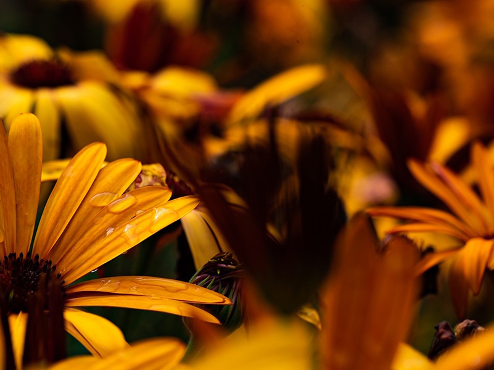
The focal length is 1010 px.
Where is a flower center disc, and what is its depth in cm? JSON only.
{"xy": [27, 281], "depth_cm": 18.4}
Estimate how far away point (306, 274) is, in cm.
18.4
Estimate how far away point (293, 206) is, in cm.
20.0
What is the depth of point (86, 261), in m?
0.19
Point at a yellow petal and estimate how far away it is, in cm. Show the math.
Position in the image: (152, 289)
Endpoints: (68, 288), (229, 299)
Size in the image = sqrt((229 - 68)**2 + (299 - 288)**2) = 161 px
Real size ~ 2.9 cm
Depth = focal length * real size / size in the image = 1010 * 2.9 / 161 = 18.2 cm
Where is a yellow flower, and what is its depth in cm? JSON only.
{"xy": [24, 92], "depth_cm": 26.9}
